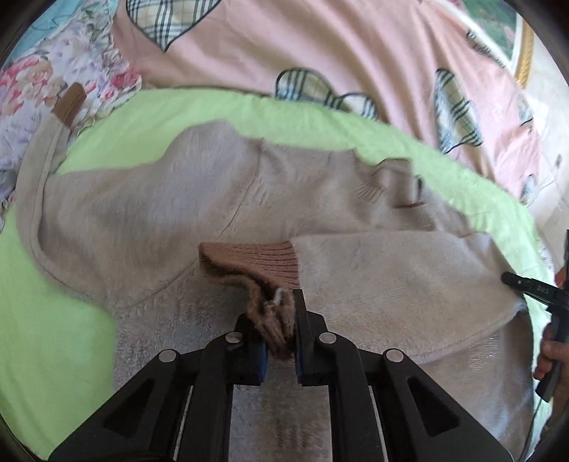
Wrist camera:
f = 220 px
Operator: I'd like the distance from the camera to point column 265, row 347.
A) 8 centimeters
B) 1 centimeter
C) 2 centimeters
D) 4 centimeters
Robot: A
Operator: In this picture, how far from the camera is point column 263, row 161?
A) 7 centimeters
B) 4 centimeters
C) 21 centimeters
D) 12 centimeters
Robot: C
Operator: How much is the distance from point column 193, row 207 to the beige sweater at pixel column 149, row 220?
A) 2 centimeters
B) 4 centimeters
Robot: B
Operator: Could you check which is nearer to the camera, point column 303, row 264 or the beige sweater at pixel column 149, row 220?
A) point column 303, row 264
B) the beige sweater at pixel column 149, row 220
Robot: B
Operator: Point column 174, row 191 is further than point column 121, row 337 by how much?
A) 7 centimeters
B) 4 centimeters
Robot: B
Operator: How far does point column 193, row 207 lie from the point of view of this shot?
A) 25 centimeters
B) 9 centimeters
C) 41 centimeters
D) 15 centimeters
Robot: D
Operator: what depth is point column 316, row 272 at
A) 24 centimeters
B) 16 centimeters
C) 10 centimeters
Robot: B
